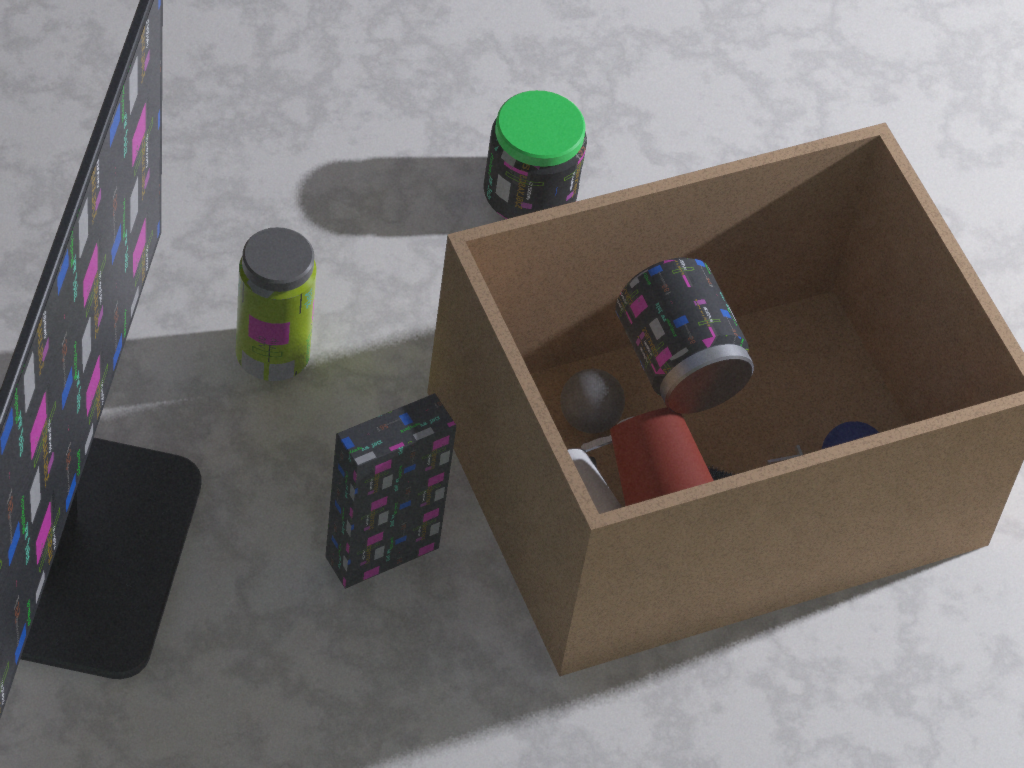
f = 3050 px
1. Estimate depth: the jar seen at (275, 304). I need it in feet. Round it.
8 feet
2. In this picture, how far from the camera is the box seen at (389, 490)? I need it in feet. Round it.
8 feet
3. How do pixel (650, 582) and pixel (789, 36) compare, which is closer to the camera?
Pixel (650, 582)
